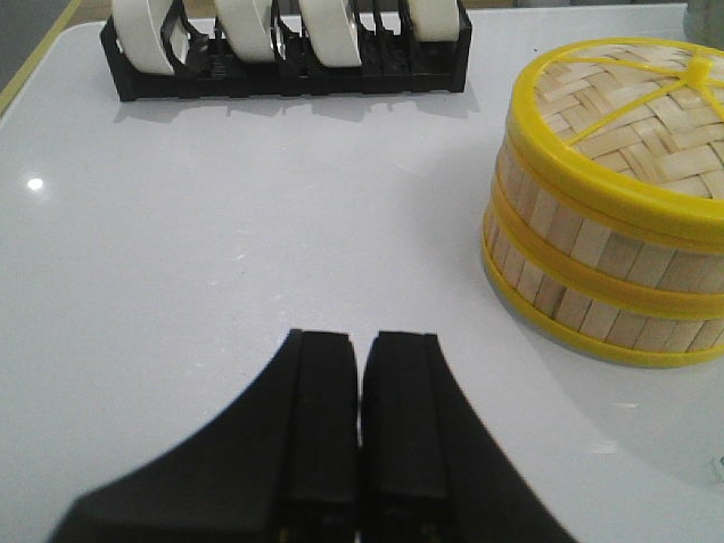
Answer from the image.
whats closer to the camera the surface at (77, 521) or the surface at (616, 39)
The surface at (77, 521)
what is distance of the surface at (359, 454) to the camera
0.083 m
Which is further into the scene, the surface at (208, 57) or the surface at (410, 199)?
The surface at (208, 57)
